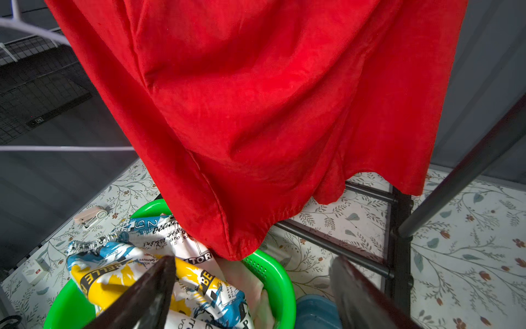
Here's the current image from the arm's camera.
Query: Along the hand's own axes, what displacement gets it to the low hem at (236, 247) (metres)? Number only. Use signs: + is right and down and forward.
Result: -0.033, 0.168, 0.152
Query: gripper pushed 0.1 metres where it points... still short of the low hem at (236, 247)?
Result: yes
